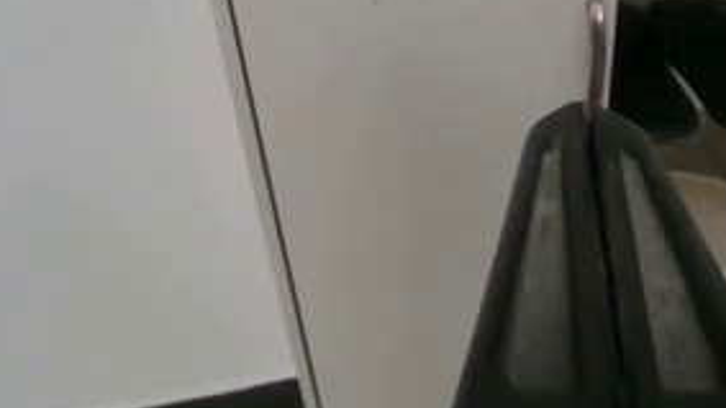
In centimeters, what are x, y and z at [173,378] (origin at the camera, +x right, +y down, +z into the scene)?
(-21.7, 20.5, 106.3)

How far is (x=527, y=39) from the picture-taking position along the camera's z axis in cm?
51.5

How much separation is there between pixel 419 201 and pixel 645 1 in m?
0.399

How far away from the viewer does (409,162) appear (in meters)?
0.558

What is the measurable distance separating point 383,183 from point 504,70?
11.0cm

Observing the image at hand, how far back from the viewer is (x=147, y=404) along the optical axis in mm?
1084

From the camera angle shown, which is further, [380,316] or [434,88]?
[380,316]

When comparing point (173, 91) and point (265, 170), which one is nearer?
point (265, 170)

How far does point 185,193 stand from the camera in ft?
2.952

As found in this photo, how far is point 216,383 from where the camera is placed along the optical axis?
1.081m

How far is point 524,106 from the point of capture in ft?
1.795

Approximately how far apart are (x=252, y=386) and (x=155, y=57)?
46.4 centimetres

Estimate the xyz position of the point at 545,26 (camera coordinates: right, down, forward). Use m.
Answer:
(0.113, -0.111, 0.511)

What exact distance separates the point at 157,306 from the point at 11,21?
1.162 feet

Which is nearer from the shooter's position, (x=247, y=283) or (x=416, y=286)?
(x=416, y=286)

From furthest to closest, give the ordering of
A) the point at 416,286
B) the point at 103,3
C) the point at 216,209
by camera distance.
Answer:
1. the point at 216,209
2. the point at 103,3
3. the point at 416,286

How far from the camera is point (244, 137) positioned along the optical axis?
51.4 centimetres

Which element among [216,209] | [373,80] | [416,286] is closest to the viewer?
[373,80]

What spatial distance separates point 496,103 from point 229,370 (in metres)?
0.643

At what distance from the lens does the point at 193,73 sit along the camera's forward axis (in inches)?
32.17

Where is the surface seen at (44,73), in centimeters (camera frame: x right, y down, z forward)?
(-27.4, -11.7, 79.9)

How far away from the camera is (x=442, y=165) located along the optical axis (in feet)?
1.853

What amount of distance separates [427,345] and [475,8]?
294mm
